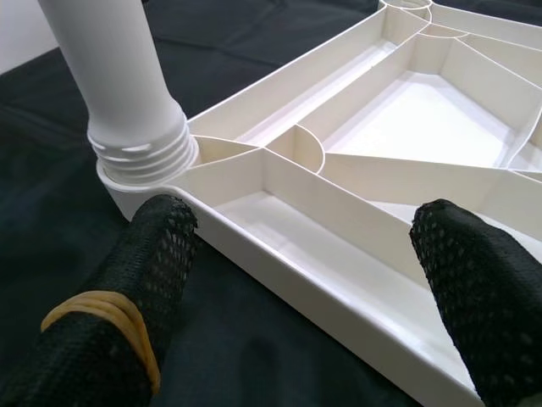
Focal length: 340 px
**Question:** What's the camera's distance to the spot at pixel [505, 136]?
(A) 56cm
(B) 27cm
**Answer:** B

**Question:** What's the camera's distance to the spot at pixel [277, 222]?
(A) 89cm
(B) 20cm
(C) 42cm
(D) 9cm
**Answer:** B

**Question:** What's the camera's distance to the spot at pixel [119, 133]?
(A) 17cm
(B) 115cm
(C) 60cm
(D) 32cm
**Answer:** A

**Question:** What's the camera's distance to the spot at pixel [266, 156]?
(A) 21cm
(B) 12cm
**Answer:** A

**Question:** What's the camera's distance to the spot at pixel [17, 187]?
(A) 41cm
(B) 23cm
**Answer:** B

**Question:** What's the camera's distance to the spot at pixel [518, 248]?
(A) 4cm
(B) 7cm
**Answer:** B

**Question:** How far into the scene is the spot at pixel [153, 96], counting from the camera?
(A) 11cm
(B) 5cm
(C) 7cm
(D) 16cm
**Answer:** D

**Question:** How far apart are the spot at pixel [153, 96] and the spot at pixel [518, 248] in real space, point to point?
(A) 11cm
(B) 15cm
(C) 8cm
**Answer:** B

